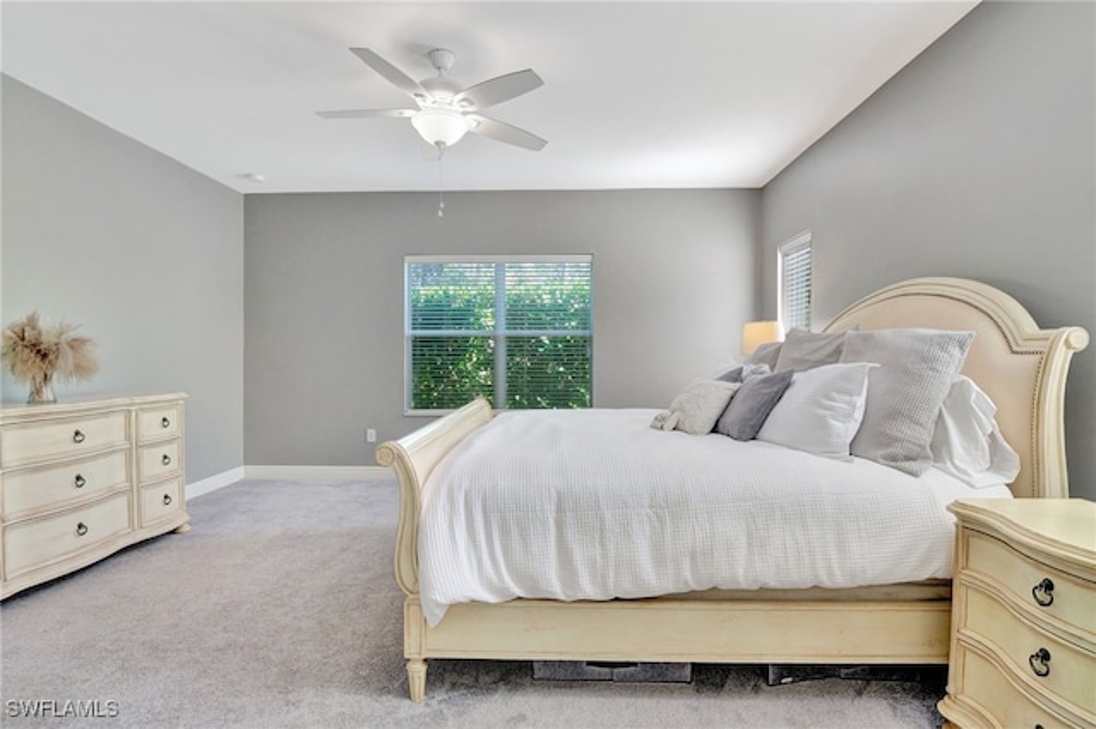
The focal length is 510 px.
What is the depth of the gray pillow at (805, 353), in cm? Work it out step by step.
Opposite edges: (779, 349), (841, 352)
Actual size ≈ 29.9 cm
Size in pixels = √((841 − 779)² + (352 − 349)²) = 62 px
Depth = focal length × actual size / size in pixels = 510 × 29.9 / 62 = 246.0 cm
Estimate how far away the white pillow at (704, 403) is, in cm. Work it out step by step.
Opposite edges: (675, 428), (739, 383)
Actual size ≈ 37.3 cm
Size in pixels = √((739 − 675)² + (428 − 383)²) = 78 px
Depth = focal length × actual size / size in pixels = 510 × 37.3 / 78 = 243.9 cm
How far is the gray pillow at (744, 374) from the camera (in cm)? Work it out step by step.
Opposite edges: (719, 380), (767, 365)
Actual size ≈ 26.6 cm
Size in pixels = √((767 − 719)² + (380 − 365)²) = 50 px
Depth = focal length × actual size / size in pixels = 510 × 26.6 / 50 = 271.3 cm
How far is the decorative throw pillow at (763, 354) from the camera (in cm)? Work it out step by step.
Opposite edges: (745, 359), (777, 359)
Actual size ≈ 18.8 cm
Size in pixels = 777 − 745 = 32 px
Depth = focal length × actual size / size in pixels = 510 × 18.8 / 32 = 299.6 cm
